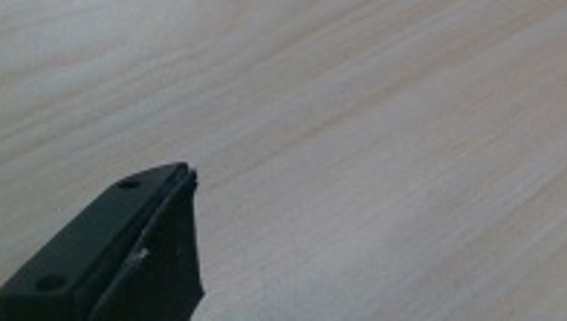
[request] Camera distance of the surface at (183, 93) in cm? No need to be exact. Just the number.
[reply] 17
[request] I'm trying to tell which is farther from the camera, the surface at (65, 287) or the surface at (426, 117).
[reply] surface at (426, 117)
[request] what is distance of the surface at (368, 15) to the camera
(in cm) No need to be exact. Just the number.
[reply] 19
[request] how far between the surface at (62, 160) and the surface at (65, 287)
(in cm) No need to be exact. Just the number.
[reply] 9
